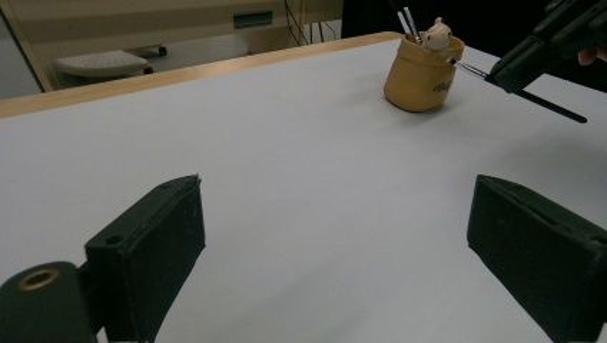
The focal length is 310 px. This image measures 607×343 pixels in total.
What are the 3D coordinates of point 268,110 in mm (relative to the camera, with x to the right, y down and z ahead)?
(-42, -72, 369)

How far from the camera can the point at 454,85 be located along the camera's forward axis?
462 millimetres

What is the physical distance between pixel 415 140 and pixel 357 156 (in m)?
0.08

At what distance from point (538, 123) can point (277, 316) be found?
0.40 m

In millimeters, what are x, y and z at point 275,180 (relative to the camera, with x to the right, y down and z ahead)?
(-25, 8, 276)

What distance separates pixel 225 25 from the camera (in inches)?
57.48

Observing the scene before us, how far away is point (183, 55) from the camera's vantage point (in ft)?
6.73

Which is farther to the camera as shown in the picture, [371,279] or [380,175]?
[380,175]

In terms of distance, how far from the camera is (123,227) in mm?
65

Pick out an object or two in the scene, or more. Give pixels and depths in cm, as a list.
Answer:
- bear cup (423, 76): 35.8 cm

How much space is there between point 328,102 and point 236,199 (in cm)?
19.8

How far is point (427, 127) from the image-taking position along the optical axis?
14.22 inches

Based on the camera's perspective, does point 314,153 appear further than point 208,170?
Yes

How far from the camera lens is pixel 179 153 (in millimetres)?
297

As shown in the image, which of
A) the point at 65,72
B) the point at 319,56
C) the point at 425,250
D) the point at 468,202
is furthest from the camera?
the point at 65,72

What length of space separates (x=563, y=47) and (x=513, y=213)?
0.759ft

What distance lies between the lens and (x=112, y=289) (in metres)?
0.06

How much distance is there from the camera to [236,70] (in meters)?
0.45
